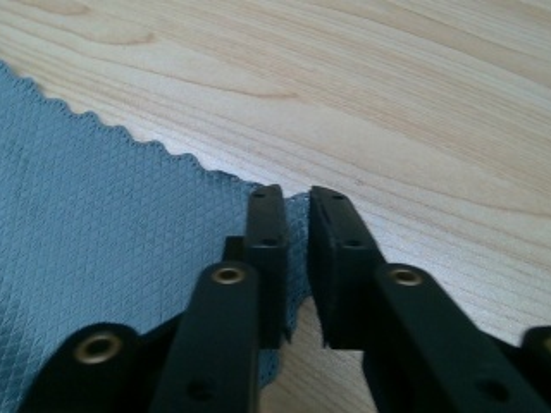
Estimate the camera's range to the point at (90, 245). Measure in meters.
Estimated at 0.099m.
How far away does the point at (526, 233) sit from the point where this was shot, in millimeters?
I'd estimate 129mm.
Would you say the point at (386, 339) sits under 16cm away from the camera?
Yes
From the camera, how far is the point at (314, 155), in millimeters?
Somewhere near 135mm.
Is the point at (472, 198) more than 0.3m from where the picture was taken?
No
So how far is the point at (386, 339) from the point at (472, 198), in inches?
~3.5in
